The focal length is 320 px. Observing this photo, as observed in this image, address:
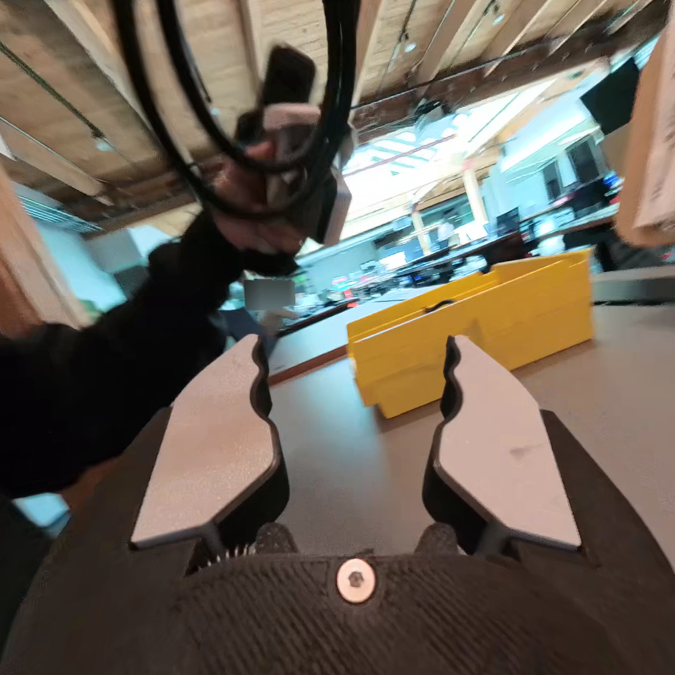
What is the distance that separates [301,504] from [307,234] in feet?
0.745

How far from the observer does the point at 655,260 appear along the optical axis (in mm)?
2153

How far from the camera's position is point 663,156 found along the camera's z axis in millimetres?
314

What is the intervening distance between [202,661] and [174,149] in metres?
0.164

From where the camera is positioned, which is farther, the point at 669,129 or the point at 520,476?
the point at 669,129

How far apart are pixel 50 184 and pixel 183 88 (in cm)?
561.0

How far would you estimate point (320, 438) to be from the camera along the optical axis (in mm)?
398

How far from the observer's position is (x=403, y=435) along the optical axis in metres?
0.325

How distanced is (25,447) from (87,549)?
37.0 cm

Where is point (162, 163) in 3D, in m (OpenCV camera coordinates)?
(-2.358, -2.351, 4.708)

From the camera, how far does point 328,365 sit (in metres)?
0.802

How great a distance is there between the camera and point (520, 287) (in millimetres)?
340

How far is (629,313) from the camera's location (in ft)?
1.268

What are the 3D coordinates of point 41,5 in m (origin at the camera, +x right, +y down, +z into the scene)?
(-2.050, -2.302, 2.531)

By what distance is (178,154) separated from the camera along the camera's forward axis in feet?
0.477

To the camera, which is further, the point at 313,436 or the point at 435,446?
the point at 313,436

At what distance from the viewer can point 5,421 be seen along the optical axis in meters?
0.312

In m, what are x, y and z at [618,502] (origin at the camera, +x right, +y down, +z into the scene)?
(0.057, 0.033, 0.060)

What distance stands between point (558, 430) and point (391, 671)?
2.58 inches

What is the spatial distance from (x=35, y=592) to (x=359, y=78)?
205.15 inches

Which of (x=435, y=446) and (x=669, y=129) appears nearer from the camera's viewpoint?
(x=435, y=446)

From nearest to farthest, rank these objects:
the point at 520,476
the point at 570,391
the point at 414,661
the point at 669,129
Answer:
the point at 414,661 < the point at 520,476 < the point at 570,391 < the point at 669,129

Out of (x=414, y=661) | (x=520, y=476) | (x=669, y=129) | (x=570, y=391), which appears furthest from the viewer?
(x=669, y=129)
